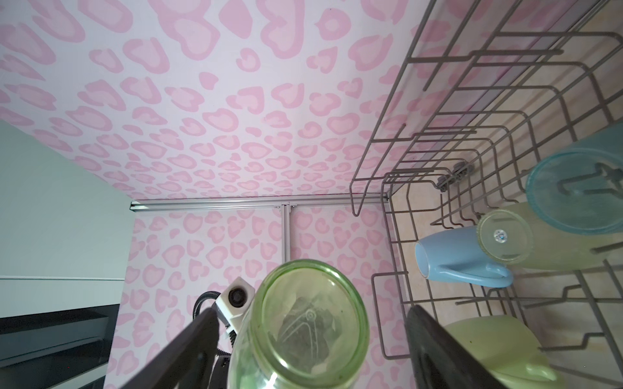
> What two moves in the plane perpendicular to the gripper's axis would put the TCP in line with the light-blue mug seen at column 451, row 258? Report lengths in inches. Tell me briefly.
Go 8.5 in to the right and 5.5 in down.
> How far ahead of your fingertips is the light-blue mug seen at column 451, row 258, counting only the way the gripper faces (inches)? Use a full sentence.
In the gripper's forward direction, the gap from the tips to the light-blue mug seen at column 451, row 258 measures 7.5 in.
